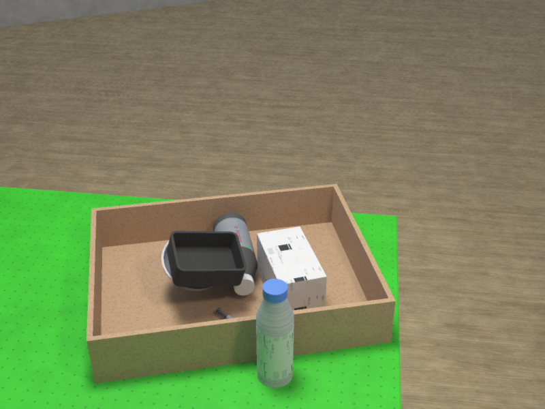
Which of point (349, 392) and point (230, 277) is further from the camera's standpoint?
point (230, 277)

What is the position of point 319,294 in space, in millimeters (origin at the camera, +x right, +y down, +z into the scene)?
(66, 126, 1002)

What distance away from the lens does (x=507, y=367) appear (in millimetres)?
1832

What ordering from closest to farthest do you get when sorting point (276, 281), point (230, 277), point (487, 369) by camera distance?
1. point (276, 281)
2. point (230, 277)
3. point (487, 369)

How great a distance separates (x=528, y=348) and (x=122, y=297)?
49.11 inches

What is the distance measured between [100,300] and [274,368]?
0.973ft

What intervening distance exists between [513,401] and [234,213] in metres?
0.99

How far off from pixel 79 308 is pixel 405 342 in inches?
43.07

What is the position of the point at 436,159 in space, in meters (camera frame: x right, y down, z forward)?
(0.626, -0.173, 2.726)

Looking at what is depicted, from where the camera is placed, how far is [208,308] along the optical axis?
103.9 cm

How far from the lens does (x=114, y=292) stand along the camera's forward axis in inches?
42.05

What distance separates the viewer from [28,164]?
8.829 ft

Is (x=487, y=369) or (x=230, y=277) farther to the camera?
(x=487, y=369)

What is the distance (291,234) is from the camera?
3.512 ft

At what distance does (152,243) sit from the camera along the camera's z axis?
117.1cm

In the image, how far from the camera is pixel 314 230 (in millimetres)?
1202

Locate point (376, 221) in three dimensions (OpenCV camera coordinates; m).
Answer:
(0.179, 0.029, 1.230)

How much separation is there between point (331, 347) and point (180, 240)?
261 millimetres

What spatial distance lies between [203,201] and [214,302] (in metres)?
0.18

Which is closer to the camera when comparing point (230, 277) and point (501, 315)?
point (230, 277)

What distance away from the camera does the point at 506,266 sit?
7.138 ft

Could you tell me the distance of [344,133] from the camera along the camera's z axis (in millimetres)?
2898

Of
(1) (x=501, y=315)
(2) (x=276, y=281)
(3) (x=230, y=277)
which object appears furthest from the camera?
(1) (x=501, y=315)
